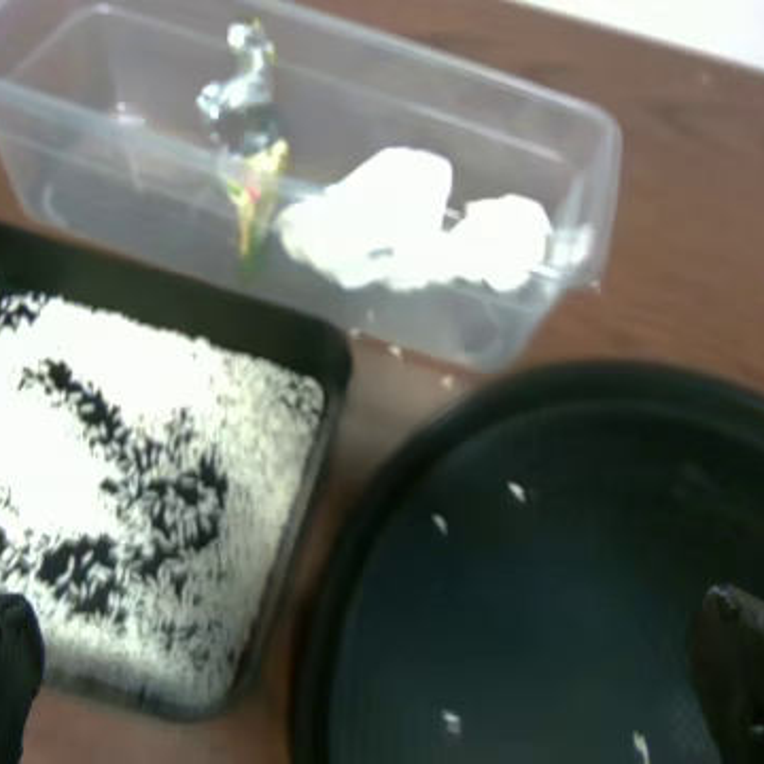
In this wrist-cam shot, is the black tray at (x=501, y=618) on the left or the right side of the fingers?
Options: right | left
right
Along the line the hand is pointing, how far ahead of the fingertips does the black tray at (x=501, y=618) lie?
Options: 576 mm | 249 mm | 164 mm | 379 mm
164 mm
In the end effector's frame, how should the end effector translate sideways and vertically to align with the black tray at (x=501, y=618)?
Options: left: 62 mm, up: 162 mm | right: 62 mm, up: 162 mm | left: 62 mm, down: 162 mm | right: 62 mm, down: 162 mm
right: 62 mm, down: 162 mm
